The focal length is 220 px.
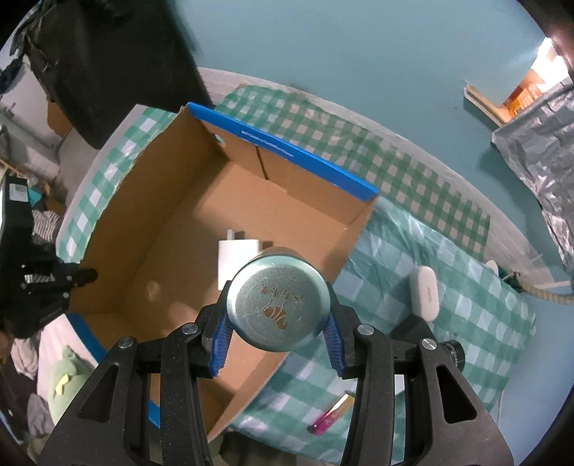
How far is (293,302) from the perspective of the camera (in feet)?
0.31

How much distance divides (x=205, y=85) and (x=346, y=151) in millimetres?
809

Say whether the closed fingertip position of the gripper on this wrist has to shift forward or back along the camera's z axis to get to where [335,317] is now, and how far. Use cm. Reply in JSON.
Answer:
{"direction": "back", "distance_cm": 4.4}

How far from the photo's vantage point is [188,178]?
29.0 cm

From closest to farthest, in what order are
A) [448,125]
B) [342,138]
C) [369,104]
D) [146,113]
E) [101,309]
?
[101,309] → [146,113] → [448,125] → [369,104] → [342,138]

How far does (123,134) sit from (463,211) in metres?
1.03

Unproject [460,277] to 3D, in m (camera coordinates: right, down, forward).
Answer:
(0.273, 0.068, 0.243)

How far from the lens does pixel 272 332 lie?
0.303 ft

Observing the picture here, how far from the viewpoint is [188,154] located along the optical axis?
262 millimetres

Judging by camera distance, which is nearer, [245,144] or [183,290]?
[245,144]

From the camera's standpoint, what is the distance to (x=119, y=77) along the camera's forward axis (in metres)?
0.48

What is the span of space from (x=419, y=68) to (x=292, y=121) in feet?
1.57

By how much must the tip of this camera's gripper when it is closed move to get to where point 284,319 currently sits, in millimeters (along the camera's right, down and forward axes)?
(2, 2, -36)

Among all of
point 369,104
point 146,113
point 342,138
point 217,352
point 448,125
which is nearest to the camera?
point 217,352

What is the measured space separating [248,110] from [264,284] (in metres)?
0.82

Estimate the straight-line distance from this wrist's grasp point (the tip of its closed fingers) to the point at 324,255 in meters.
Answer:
0.15

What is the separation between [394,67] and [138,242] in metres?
0.68

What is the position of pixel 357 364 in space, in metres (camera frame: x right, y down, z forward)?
(0.027, 0.045, 0.063)

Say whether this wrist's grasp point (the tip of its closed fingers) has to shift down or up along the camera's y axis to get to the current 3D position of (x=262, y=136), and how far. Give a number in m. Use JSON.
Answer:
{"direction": "up", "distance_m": 0.125}

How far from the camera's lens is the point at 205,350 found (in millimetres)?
69

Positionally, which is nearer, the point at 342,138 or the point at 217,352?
the point at 217,352

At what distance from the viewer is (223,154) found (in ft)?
1.00

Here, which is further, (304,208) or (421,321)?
(304,208)

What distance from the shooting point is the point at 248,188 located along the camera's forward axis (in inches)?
11.74

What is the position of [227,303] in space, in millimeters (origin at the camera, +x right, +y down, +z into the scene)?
(-23, 33, 96)

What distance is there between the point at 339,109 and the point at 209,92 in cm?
70.6

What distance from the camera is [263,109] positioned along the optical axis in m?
0.74
